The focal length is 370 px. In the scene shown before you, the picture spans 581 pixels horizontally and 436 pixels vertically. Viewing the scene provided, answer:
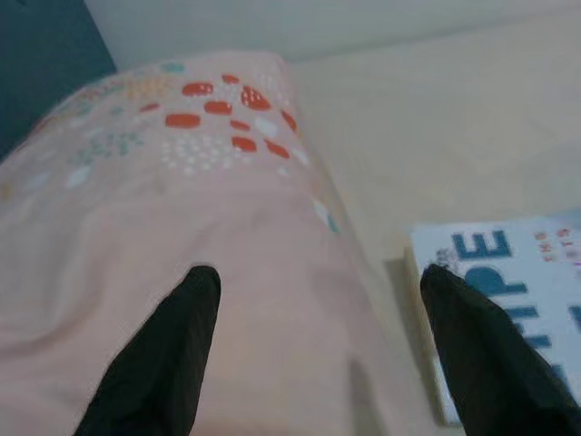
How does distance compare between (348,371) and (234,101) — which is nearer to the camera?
(348,371)

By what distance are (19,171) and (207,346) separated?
0.273 m

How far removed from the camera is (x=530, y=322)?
0.233 metres

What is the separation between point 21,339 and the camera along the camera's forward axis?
0.135 meters

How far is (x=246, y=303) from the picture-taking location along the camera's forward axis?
164 millimetres

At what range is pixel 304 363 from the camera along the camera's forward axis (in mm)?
151

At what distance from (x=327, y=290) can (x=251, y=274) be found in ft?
0.136

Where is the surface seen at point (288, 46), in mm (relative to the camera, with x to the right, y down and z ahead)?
(-9, -377, 806)

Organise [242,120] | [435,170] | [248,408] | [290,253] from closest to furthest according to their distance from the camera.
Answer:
[248,408] < [290,253] < [242,120] < [435,170]

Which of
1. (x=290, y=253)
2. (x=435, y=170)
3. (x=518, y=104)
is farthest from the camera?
(x=518, y=104)

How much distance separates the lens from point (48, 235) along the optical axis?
7.51 inches

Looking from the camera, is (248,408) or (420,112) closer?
(248,408)

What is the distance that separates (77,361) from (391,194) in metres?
0.321

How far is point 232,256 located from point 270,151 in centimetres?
12.8

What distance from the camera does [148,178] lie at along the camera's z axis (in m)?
0.229

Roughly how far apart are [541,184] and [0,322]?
0.419 meters

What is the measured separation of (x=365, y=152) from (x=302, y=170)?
18.1 centimetres

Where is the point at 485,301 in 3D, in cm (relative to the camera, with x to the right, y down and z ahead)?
(4.4, 1.9, 8.4)

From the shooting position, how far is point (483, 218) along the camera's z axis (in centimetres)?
33.0

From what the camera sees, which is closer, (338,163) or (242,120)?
(242,120)

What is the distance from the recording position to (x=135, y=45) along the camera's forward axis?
0.785 m

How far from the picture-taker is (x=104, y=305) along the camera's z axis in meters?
0.152

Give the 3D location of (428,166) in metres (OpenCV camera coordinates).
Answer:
(0.153, -0.058, 0.412)
